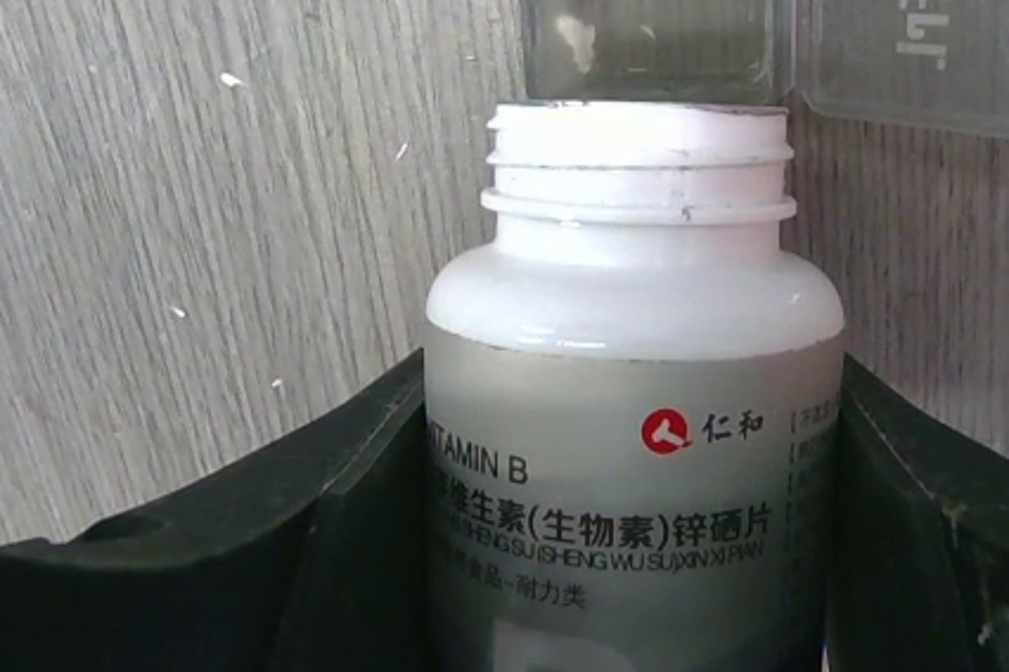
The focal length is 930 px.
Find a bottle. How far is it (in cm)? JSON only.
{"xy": [635, 358], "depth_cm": 9.1}
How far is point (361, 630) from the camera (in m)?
0.09
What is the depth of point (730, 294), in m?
0.10
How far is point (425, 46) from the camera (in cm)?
16.0
